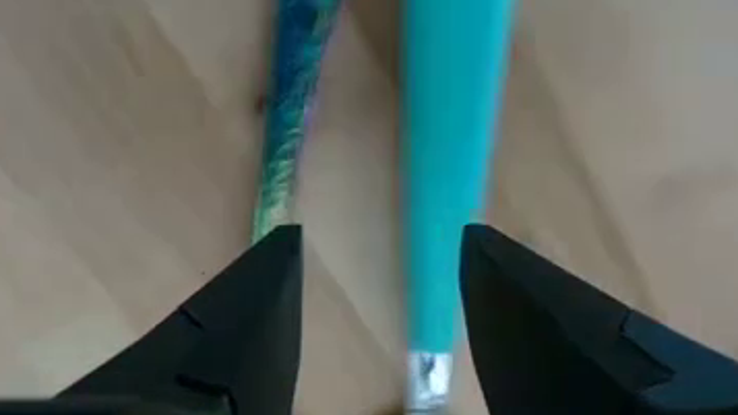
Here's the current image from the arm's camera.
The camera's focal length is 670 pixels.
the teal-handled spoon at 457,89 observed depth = 12.2 centimeters
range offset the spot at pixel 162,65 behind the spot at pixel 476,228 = 2.1 centimeters
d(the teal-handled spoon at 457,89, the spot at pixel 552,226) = 4.4 centimeters
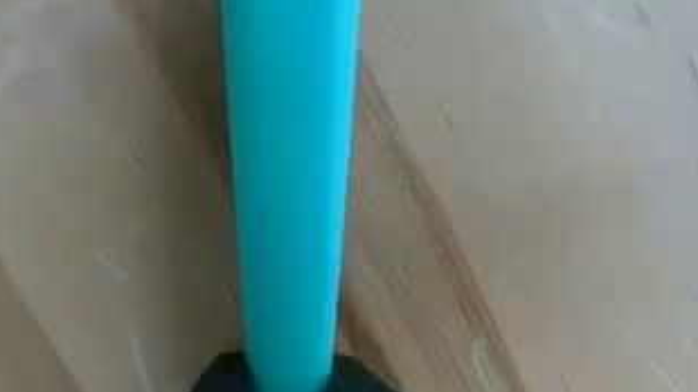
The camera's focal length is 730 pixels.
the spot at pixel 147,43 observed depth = 8.8 centimeters
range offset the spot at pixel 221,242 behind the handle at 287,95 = 2.0 centimeters
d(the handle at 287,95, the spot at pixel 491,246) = 4.3 centimeters
